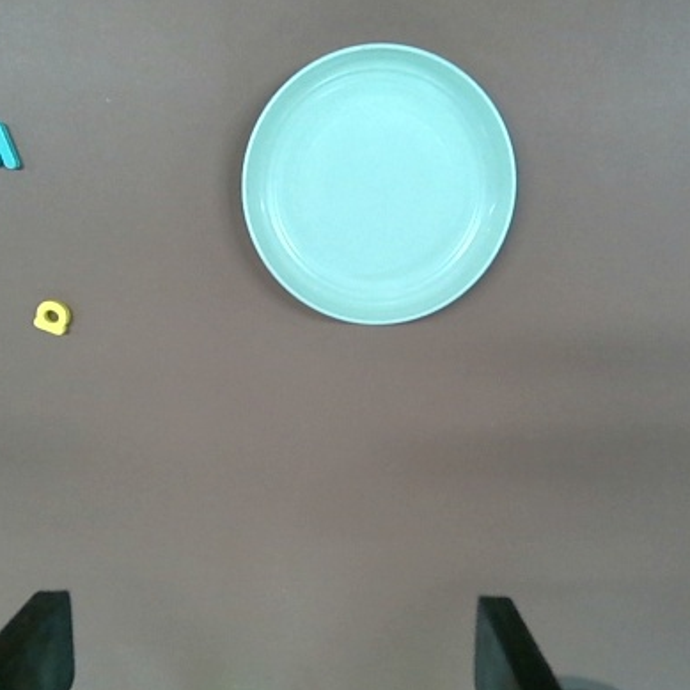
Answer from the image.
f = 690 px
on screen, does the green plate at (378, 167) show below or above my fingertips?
above
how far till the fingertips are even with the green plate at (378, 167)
371 millimeters
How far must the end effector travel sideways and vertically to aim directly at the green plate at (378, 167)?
right: 54 millimeters; up: 163 millimeters
